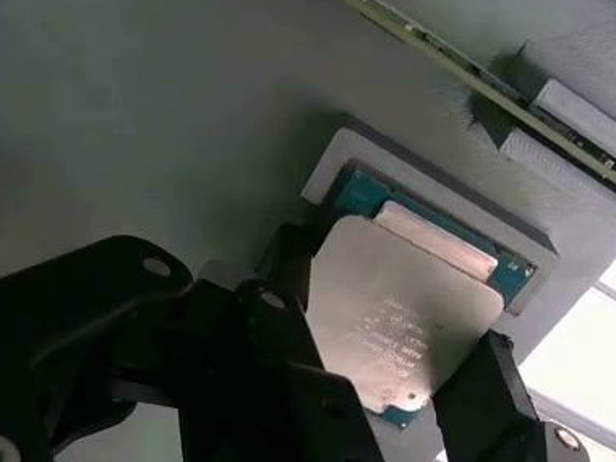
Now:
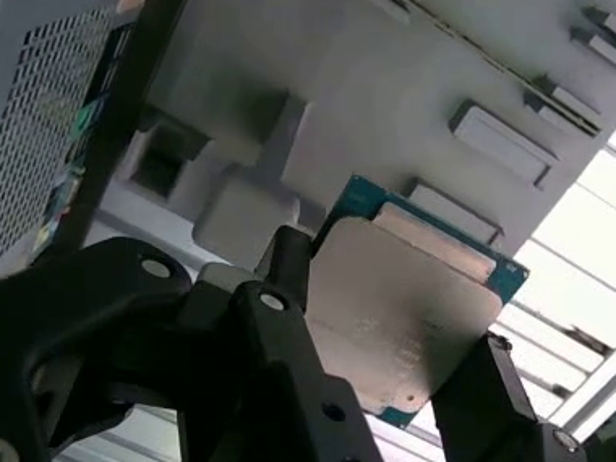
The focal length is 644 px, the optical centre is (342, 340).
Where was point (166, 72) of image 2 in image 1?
out of view
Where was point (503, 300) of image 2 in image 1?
moved
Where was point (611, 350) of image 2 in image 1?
out of view
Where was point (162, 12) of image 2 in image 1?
out of view
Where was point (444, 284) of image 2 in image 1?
moved
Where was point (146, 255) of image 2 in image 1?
on the gripper
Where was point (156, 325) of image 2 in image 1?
on the gripper
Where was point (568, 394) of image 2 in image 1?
out of view
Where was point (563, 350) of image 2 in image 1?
out of view
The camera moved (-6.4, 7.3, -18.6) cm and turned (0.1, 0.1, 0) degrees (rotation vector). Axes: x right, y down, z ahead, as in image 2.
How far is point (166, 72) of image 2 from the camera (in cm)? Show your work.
Same point in image 1: out of view, so can't triangulate
Estimated depth ≈ 31.8 cm
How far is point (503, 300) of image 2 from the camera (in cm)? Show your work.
Same point in image 1: it moved, so can't triangulate
Estimated depth ≈ 14.1 cm
